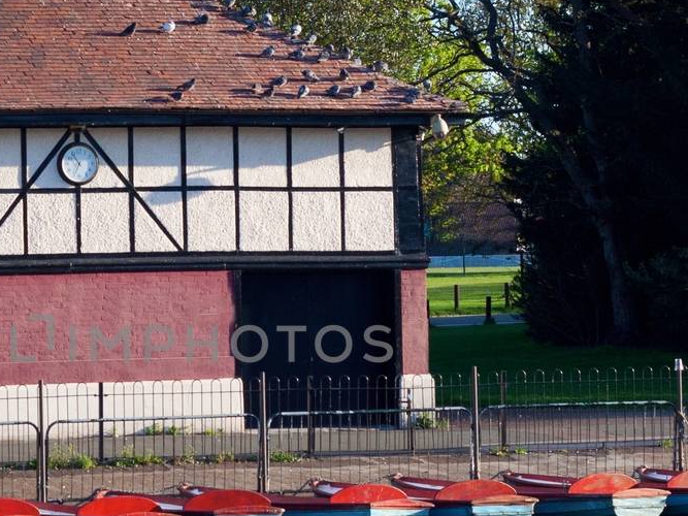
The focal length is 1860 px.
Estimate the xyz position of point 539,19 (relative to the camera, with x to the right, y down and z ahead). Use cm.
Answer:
(577, -707, 5660)

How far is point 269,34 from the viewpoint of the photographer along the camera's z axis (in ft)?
112

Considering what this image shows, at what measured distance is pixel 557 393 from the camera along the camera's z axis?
38.0 m

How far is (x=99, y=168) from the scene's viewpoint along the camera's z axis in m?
31.1

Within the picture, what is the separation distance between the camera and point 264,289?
32.2 m

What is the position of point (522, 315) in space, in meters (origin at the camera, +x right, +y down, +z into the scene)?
(5.25, 1.71, 55.97)

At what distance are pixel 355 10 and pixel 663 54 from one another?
21.9 meters

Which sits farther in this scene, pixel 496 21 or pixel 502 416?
pixel 496 21

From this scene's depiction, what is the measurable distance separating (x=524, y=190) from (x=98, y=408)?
2211 centimetres

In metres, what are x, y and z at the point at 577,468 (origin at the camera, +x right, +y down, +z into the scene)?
(3.52, 3.19, 28.68)

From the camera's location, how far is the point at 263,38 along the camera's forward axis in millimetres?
33857

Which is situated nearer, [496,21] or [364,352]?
[364,352]

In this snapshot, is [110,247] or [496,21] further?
[496,21]

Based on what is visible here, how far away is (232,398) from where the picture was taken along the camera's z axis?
104 ft

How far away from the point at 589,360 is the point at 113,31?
17.4 m

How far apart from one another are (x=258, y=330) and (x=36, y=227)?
4257 millimetres

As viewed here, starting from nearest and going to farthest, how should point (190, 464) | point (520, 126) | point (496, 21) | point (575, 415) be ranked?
point (190, 464) → point (575, 415) → point (496, 21) → point (520, 126)

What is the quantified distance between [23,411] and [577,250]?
22501mm

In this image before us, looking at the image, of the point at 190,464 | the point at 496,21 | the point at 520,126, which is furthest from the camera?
the point at 520,126

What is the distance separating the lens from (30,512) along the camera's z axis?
22.7 meters

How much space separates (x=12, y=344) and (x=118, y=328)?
5.89 feet

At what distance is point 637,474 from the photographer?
27.2 m

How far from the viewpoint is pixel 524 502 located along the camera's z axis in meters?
24.6
